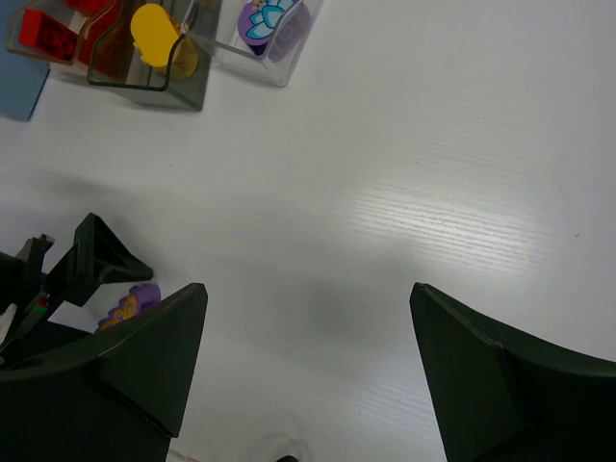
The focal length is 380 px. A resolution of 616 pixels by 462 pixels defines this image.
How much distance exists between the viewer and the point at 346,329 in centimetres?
33.3

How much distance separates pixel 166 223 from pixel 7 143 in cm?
22.1

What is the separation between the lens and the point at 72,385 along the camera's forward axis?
2.60 inches

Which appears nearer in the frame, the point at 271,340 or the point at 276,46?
the point at 276,46

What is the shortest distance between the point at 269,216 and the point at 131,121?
0.589ft

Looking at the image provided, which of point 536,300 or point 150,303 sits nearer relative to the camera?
point 536,300

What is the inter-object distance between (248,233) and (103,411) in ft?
0.927

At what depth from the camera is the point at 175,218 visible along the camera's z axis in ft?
1.219

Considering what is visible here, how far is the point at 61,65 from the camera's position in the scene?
1.142ft

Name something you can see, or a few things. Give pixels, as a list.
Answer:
- clear bin (261,43)
- dark grey bin (145,78)

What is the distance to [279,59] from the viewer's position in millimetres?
326

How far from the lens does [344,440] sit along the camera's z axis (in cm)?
33.2

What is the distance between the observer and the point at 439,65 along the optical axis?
1.053ft

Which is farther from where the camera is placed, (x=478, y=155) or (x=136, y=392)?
(x=478, y=155)

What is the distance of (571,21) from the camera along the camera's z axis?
300 millimetres

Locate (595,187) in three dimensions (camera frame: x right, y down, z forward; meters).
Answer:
(0.220, -0.038, 0.294)

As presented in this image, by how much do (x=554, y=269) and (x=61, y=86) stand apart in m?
0.513

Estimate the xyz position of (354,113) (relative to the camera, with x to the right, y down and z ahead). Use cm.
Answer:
(3.5, -10.9, 33.6)
